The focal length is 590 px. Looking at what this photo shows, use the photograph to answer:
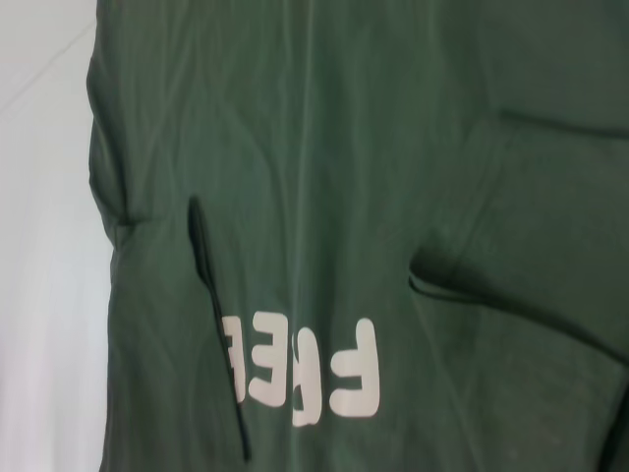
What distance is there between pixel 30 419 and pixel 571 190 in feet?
2.108

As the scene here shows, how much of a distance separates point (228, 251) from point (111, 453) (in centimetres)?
20.6

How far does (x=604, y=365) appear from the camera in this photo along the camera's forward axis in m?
0.206

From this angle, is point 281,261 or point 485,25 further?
point 281,261

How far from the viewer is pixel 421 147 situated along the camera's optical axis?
0.274 m

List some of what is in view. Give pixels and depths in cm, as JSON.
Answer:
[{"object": "shirt", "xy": [373, 147], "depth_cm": 29.6}]

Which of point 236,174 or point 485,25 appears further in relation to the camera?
point 236,174

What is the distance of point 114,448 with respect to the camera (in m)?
0.465

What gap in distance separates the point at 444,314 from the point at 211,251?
195 mm

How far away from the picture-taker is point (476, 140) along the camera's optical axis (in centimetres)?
25.3

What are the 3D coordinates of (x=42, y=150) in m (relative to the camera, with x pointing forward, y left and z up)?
(0.688, 0.318, 0.100)

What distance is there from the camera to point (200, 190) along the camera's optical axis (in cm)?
41.8

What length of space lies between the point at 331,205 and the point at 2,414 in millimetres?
632

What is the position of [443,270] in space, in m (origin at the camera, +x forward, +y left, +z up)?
(0.260, -0.054, -0.014)

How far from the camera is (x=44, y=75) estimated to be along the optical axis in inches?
27.58

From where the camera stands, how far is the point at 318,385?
1.013ft

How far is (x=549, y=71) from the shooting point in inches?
9.06

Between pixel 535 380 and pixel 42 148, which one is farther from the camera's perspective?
pixel 42 148
